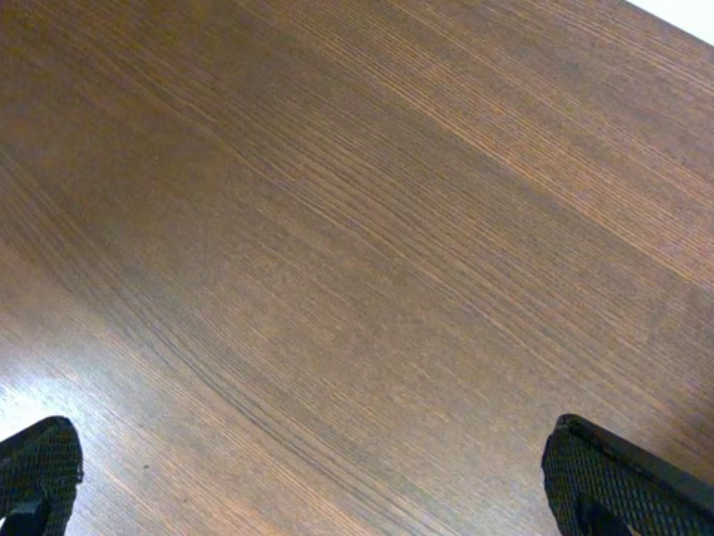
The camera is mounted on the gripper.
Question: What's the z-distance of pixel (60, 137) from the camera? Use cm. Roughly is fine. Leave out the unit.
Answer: 39

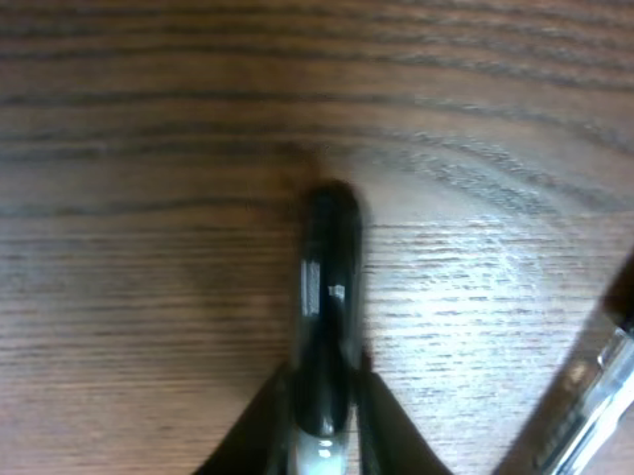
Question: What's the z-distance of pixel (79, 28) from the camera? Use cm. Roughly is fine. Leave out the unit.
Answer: 6

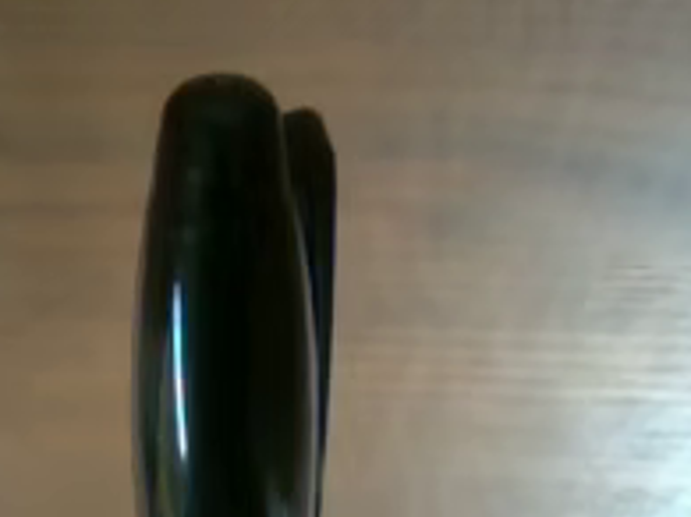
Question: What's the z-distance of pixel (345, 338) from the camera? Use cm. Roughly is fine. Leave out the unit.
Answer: 18

